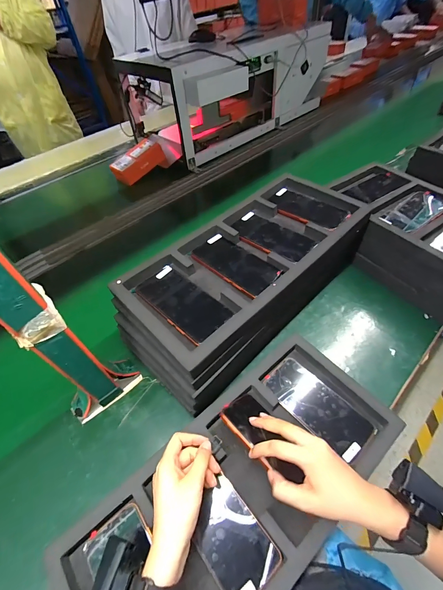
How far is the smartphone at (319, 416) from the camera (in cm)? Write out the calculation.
Opposite edges: (271, 370), (363, 446)
Physical span parallel to the image plane ≈ 19.5 cm
Span in pixels = √((363 - 271)² + (446 - 370)²) = 119 px
Focal length ≈ 280 px
Distance from the camera = focal length · physical span / span in pixels = 280 · 19.5 / 119 = 45.9 cm
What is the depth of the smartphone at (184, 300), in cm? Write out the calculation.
Opposite edges: (151, 276), (216, 330)
Physical span parallel to the image plane ≈ 13.7 cm
Span in pixels = √((216 - 151)² + (330 - 276)²) = 85 px
Distance from the camera = focal length · physical span / span in pixels = 280 · 13.7 / 85 = 45.1 cm
